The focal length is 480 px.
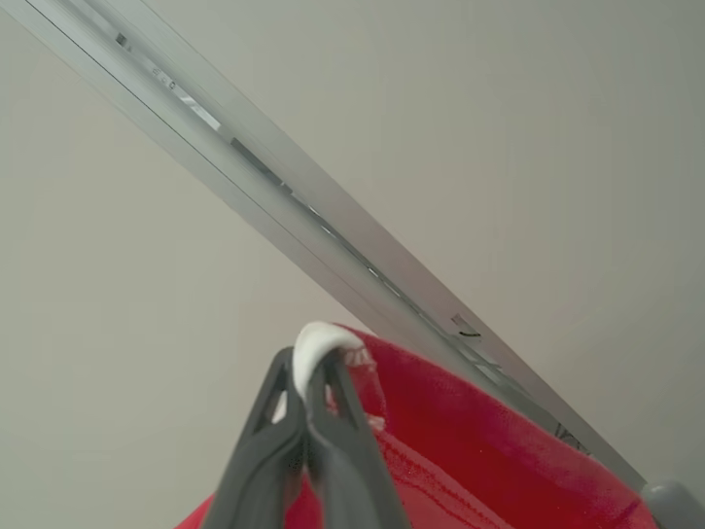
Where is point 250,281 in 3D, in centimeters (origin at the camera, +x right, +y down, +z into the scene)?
(-8.8, 1.5, 40.5)

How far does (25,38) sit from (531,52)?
383mm

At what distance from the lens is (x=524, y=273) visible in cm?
36.3

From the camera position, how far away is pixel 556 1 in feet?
0.97

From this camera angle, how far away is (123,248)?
416 millimetres

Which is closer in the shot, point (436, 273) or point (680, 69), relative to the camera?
point (680, 69)

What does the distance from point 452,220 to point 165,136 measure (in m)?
0.23

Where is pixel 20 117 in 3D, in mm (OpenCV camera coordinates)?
(-289, -129, 388)

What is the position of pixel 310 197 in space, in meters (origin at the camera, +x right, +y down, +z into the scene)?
(-0.033, -0.052, 0.373)

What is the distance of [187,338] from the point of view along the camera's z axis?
0.44 m

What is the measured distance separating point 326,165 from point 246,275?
0.12m

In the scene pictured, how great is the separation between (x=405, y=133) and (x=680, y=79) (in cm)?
16.3

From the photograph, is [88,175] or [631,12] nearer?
[631,12]

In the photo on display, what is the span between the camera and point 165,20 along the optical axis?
342 mm

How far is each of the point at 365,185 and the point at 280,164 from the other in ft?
0.22

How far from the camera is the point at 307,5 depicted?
12.70 inches

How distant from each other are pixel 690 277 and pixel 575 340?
3.31 inches

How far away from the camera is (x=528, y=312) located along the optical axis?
0.37 metres

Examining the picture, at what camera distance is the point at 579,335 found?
0.37 meters

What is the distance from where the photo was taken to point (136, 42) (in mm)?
352

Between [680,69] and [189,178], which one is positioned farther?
[189,178]
